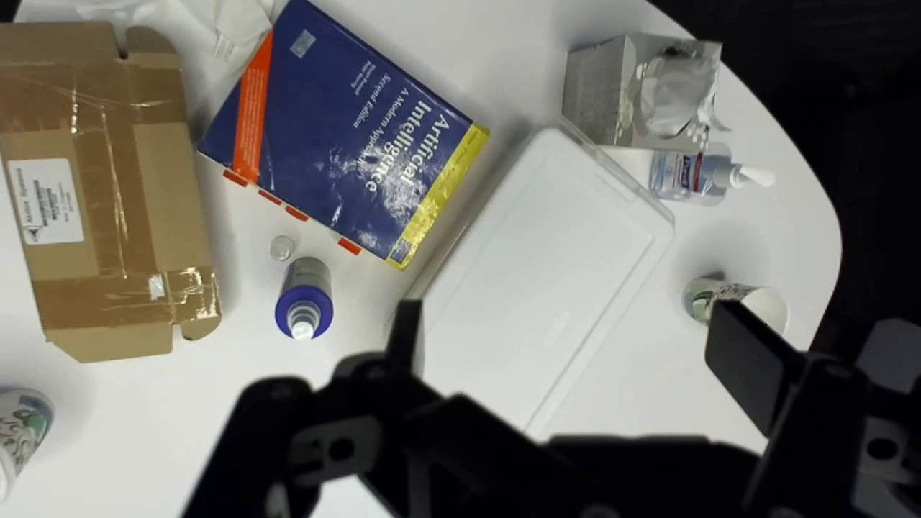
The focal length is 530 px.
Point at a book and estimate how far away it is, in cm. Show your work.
Pixel: (337, 137)
Edges: (268, 83), (448, 198)
Apparent size = sqrt((448 - 268)**2 + (198 - 83)**2) = 214 px
Physical size ~ 20.9 cm
Distance from the camera = focal length * physical size / apparent size = 530 * 20.9 / 214 = 51.8 cm
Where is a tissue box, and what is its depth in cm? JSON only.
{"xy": [594, 97], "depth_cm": 54.5}
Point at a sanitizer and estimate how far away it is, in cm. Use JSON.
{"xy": [695, 175], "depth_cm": 65.2}
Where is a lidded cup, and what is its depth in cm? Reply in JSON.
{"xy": [24, 428], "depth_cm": 49.1}
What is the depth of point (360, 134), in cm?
53.4
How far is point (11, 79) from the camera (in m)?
0.45
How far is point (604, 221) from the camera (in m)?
0.56
